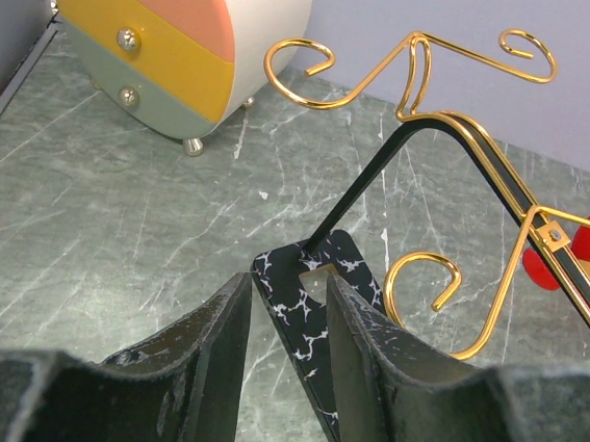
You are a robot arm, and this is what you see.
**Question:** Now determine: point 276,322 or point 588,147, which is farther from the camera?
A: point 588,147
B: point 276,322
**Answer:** A

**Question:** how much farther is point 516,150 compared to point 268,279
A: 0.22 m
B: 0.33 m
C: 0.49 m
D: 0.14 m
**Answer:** B

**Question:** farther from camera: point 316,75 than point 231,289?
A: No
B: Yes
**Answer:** B

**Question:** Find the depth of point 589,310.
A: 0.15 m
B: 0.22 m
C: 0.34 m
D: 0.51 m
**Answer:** B

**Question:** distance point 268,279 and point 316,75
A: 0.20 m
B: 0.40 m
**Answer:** B

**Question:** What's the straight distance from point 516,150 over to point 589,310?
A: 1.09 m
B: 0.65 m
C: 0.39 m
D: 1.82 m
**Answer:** B

